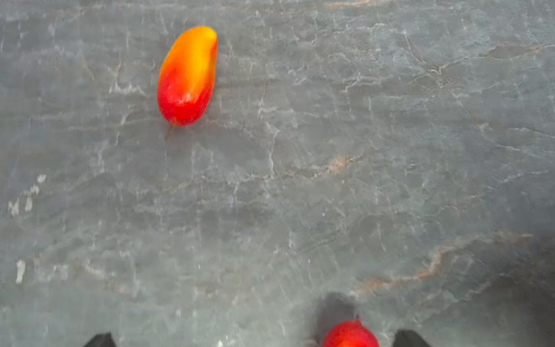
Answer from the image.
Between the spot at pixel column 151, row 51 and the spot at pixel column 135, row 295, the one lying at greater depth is the spot at pixel column 151, row 51.
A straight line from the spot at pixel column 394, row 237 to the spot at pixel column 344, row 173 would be 6.7 cm long.
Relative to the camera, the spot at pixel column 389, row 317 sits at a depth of 28.1 cm.
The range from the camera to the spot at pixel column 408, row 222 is 30.8 cm.
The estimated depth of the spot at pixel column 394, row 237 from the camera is 30.1 cm.
